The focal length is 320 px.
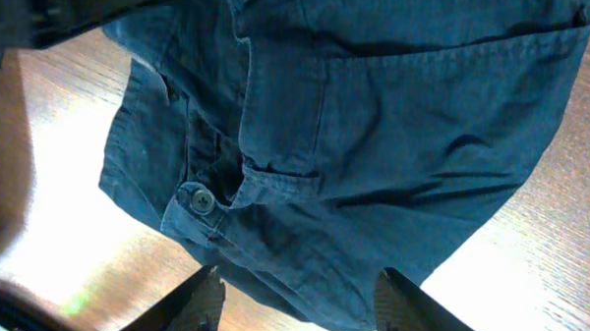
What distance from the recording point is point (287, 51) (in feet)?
0.53

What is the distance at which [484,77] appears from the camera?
168 mm

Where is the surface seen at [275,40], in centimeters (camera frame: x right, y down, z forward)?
(-1.0, -6.4, 16.4)

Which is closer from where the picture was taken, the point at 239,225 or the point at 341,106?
the point at 341,106

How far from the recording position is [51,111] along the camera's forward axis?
0.31 metres

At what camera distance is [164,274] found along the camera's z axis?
1.084ft

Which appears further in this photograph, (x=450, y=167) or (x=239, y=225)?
(x=239, y=225)

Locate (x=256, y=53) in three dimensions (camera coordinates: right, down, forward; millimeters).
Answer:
(-18, -53, 151)

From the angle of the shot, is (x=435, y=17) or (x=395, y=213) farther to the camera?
(x=395, y=213)

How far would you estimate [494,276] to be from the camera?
246 millimetres

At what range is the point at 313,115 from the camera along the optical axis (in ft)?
0.54

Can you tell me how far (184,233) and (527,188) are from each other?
25.1cm

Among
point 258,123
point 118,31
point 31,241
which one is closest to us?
point 258,123

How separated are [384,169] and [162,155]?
17.5 cm

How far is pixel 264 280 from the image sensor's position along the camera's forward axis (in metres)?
0.24

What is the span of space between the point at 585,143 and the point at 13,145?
50.3 centimetres

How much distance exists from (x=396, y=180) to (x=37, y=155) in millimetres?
356

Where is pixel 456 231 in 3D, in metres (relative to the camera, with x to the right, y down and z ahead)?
(0.107, 0.044, 0.210)

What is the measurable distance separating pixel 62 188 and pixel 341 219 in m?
0.30

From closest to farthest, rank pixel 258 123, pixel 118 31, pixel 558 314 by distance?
pixel 258 123, pixel 118 31, pixel 558 314

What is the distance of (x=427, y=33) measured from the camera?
0.549 ft

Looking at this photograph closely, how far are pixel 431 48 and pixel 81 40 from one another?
0.940 feet

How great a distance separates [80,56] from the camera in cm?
28.3
